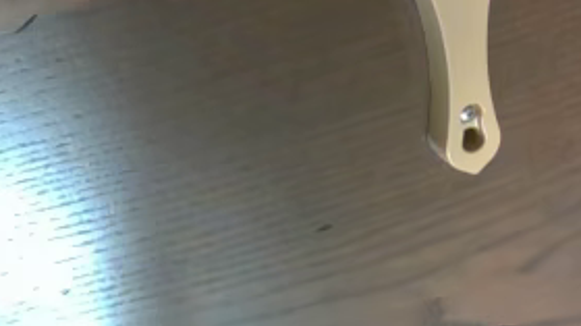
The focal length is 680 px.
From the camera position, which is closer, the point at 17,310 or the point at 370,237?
the point at 17,310

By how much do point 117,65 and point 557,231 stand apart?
23.7cm

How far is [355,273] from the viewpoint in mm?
338

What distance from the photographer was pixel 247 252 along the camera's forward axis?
313 millimetres

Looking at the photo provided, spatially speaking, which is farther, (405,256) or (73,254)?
(405,256)

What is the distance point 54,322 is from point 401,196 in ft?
0.555

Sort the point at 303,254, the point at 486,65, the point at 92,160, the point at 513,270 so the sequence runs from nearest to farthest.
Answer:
the point at 92,160, the point at 486,65, the point at 303,254, the point at 513,270

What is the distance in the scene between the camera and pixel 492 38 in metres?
0.305

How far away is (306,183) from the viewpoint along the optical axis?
30.6 centimetres

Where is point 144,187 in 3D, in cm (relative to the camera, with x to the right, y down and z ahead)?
(-6.2, 1.1, 28.1)

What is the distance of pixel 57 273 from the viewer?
285 mm

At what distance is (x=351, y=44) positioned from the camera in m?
0.283

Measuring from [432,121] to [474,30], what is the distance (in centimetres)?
4.6

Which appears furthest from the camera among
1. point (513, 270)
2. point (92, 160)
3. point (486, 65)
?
point (513, 270)

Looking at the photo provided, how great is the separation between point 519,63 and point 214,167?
0.457ft

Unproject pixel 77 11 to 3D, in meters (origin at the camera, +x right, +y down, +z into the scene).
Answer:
(-0.079, -0.056, 0.239)

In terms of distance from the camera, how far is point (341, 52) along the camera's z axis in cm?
28.4

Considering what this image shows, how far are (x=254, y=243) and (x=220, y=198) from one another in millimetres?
30

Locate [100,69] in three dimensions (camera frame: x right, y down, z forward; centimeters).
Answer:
(-7.3, -3.6, 25.2)

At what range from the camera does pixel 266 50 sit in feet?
0.892

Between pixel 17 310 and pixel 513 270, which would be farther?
pixel 513 270

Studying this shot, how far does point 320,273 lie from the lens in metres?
0.332

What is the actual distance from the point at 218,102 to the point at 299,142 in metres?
0.042
